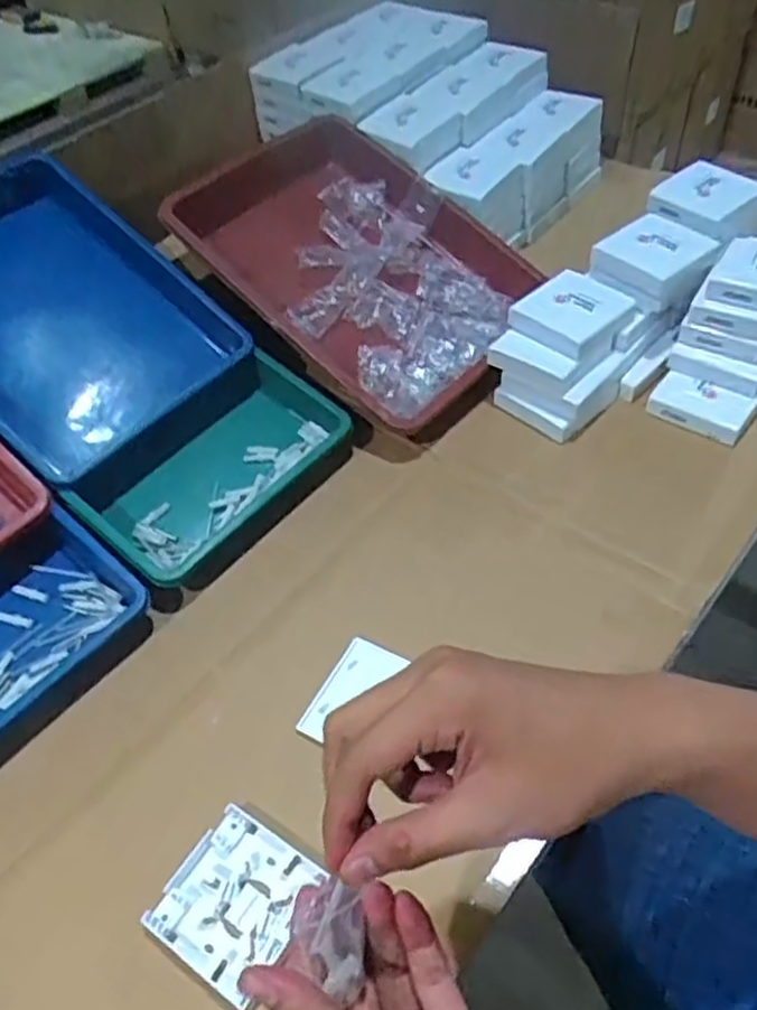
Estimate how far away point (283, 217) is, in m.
0.769
